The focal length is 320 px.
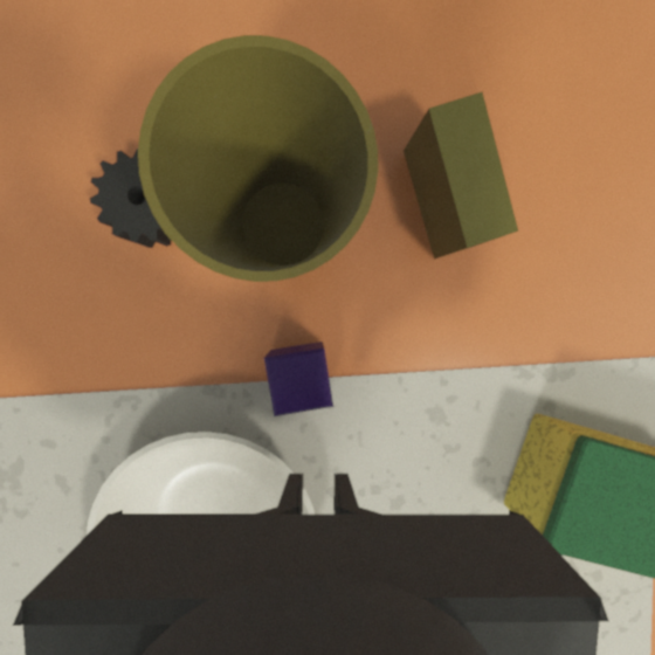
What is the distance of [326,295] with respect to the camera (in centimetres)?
17.4

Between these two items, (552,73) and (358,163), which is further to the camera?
(552,73)

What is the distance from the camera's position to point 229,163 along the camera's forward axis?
132 millimetres

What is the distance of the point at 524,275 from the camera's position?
0.179 m

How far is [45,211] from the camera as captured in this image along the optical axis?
0.164 m

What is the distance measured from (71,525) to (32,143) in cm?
20.1

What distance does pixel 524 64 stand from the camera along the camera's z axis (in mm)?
170

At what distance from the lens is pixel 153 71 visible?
6.34 inches

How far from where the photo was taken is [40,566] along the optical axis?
177 millimetres

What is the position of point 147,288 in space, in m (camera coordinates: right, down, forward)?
(-0.094, -0.021, 0.169)

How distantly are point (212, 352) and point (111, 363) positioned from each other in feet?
0.174

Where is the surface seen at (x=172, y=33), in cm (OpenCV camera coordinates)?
(-7.7, -14.7, 16.0)

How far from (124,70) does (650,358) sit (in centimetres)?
32.4

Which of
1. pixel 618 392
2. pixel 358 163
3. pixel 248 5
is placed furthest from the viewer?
pixel 618 392

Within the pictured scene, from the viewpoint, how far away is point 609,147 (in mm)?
176

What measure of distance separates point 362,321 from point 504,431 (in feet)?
0.342

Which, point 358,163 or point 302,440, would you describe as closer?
point 358,163
